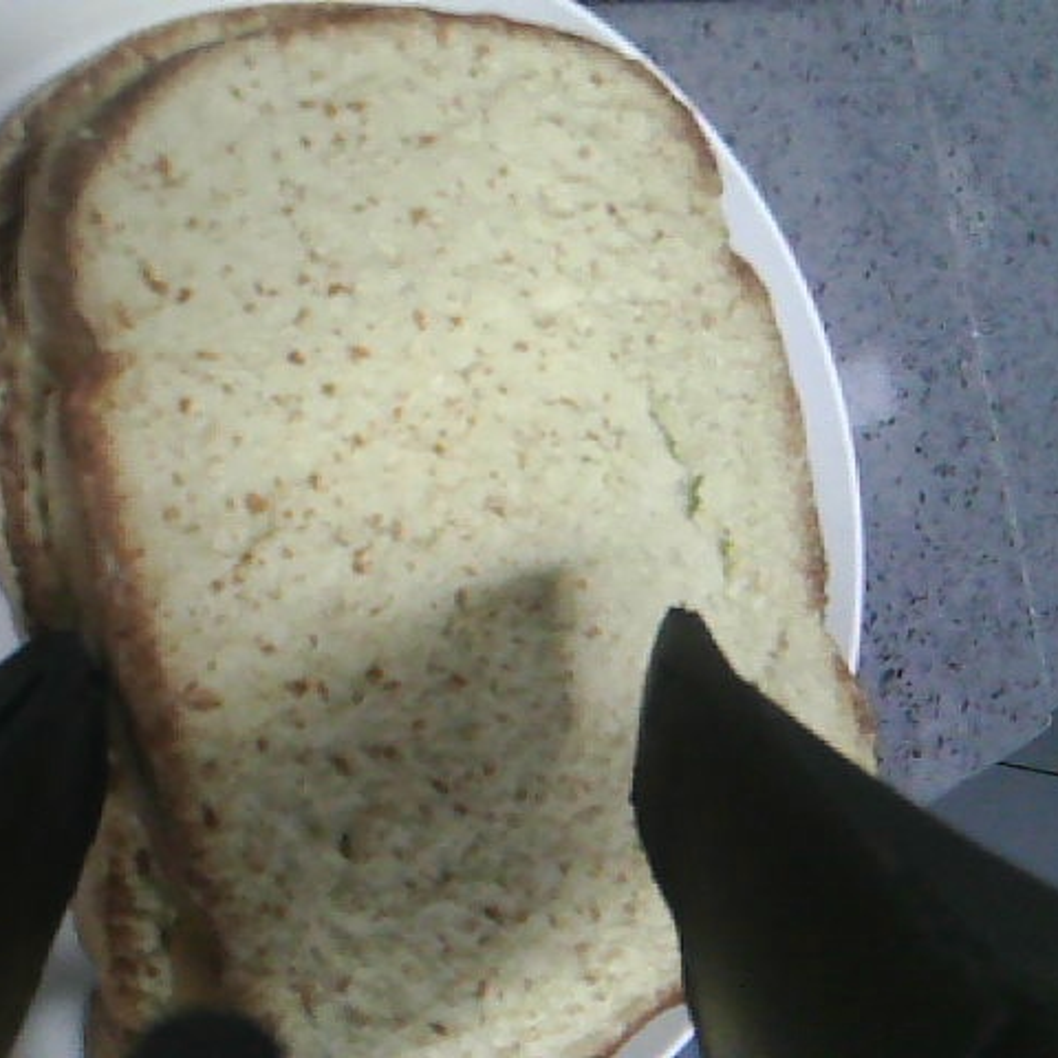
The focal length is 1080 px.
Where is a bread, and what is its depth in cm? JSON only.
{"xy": [404, 369], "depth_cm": 12.8}
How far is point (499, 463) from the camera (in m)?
0.134
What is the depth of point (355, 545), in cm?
12.4
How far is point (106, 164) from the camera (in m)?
0.114
